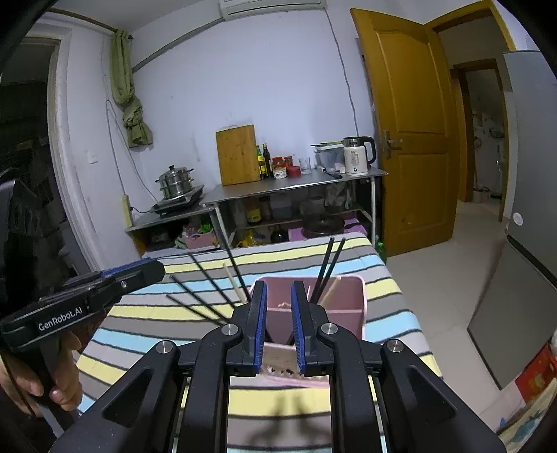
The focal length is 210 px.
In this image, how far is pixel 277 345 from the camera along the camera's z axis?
0.222 metres

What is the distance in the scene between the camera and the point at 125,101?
1.168m

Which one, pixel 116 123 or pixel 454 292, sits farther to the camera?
pixel 116 123

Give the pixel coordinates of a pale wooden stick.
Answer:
(233, 284)

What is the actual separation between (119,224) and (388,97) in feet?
6.736

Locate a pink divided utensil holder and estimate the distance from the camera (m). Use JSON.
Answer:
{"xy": [352, 296], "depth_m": 0.270}

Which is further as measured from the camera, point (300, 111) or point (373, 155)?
point (300, 111)

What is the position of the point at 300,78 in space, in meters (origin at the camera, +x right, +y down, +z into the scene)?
(0.185, -1.199, 1.334)

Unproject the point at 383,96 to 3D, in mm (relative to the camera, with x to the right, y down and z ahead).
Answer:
(704, -908, 1073)

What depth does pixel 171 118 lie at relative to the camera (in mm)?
1433

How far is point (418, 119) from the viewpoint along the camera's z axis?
1.117 m

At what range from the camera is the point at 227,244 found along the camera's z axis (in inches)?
55.61

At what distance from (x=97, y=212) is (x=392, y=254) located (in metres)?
2.205

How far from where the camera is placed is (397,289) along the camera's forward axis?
38.5 cm

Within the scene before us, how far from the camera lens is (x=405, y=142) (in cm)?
119.3

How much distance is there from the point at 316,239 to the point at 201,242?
0.945m

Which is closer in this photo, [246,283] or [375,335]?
[375,335]

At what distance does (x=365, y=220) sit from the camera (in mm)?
1463

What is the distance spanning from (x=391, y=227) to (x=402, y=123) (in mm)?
774
